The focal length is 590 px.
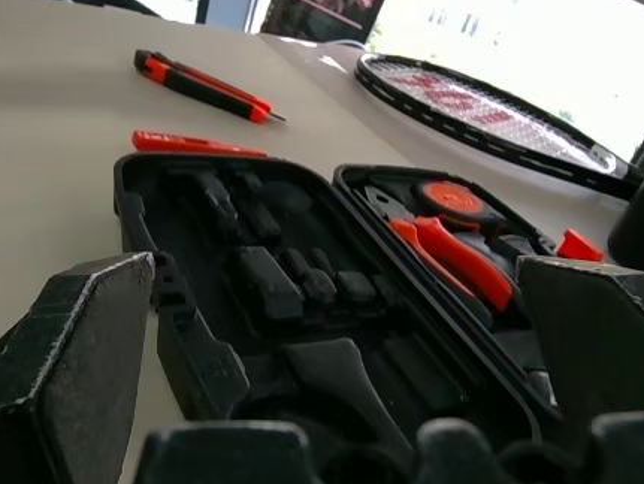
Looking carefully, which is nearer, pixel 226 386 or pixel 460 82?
pixel 226 386

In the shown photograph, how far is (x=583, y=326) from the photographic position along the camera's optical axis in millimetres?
82

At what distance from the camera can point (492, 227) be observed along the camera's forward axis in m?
0.402

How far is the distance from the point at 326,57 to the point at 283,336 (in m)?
0.591

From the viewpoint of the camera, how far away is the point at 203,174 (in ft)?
1.156

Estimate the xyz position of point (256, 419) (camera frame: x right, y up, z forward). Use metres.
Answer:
(-0.025, -0.068, 0.225)

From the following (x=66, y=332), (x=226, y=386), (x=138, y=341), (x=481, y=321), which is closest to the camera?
(x=66, y=332)

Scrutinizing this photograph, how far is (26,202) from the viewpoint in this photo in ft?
1.013

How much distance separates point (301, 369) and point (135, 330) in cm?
16.0

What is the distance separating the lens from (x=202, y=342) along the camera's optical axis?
240mm

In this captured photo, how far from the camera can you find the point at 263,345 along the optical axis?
260 mm

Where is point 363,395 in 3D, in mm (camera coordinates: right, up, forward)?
(17, -62, 240)

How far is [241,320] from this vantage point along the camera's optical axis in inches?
10.59

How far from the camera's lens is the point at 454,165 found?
0.546 metres

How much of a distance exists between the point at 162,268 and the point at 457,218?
20.8 cm

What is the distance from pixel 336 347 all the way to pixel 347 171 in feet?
0.577

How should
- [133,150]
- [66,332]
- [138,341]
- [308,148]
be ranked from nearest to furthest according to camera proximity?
[66,332]
[138,341]
[133,150]
[308,148]

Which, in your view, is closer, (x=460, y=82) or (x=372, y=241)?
(x=372, y=241)

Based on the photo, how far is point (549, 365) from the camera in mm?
93

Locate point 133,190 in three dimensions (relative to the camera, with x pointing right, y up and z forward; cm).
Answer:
(-10.4, 2.9, 32.3)

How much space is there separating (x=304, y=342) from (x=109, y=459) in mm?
192

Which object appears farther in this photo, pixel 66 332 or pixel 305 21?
pixel 305 21

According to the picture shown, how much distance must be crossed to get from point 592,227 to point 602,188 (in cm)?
8.1
